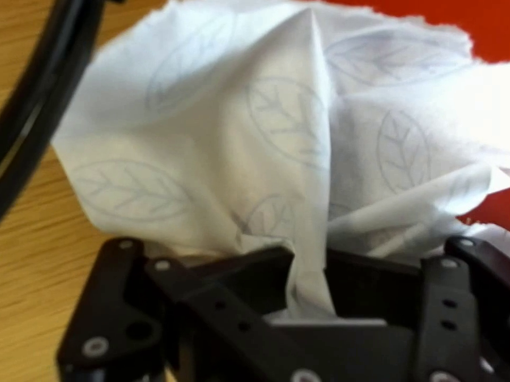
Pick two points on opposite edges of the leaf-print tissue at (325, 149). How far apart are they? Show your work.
Physical size ~ 13.7 cm
Edge pixels: (101, 49), (465, 212)
Size in the image = sqrt((465 - 101)**2 + (212 - 49)**2) = 399 px
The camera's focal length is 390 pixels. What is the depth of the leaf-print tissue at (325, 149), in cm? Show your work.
Depth = focal length * physical size / size in the image = 390 * 13.7 / 399 = 13.4 cm
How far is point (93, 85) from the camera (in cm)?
13.7
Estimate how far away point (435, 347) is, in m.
0.075
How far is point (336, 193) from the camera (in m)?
0.148
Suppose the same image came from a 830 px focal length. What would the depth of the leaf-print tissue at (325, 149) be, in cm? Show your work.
Depth = focal length * physical size / size in the image = 830 * 13.7 / 399 = 28.5 cm
